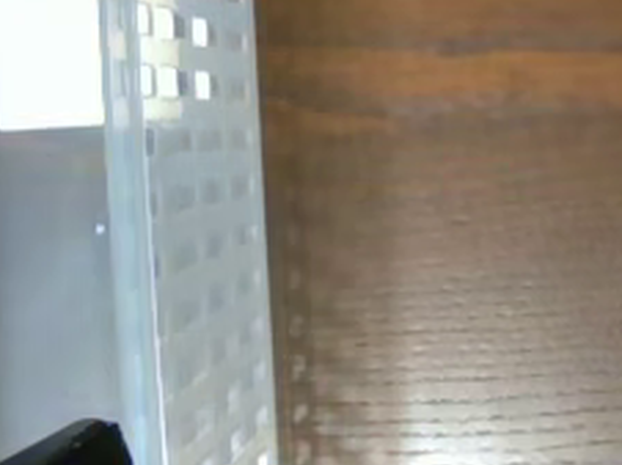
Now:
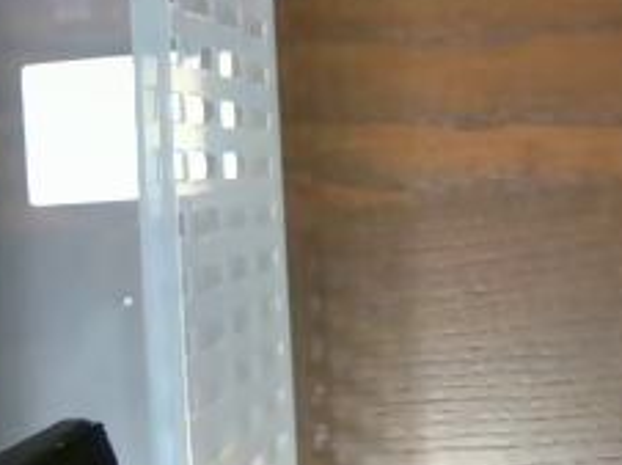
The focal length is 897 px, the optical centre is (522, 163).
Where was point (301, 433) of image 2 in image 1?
[278, 363]
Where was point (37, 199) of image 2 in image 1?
[4, 124]
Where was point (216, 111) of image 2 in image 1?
[187, 27]
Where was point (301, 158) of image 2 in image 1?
[278, 83]
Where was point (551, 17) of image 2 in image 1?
out of view
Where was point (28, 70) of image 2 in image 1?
out of view
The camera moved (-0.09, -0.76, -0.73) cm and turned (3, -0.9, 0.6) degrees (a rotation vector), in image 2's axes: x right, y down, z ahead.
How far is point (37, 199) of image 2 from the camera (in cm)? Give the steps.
Match in image 1: (4, 124)
Lens distortion: small
Without the rotation = (4, 124) rotated by (-3, 0.9, -0.6) degrees = (23, 176)
Disparity in y = 176 - 199 = -23 px
Pixels from centre = 176 - 163 = 13 px
Depth = (focal length · move down - pixels from centre · move ahead) / disparity = (897 · (-0.76) - 13 · (-0.73)) / (-23) = (-681.72 - (-9.49)) / (-23) = -672.23 / (-23) = 29.2 cm
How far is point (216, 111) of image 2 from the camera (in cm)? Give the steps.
Match in image 1: (187, 27)
Lens distortion: small
Without the rotation = (187, 27) rotated by (-3, 0.9, -0.6) degrees = (204, 79)
Disparity in y = 79 - 111 = -32 px
Pixels from centre = 79 - 163 = -84 px
Depth = (focal length · move down - pixels from centre · move ahead) / disparity = (897 · (-0.76) - (-84) · (-0.73)) / (-32) = (-681.72 - 61.32) / (-32) = -743.04 / (-32) = 23.2 cm
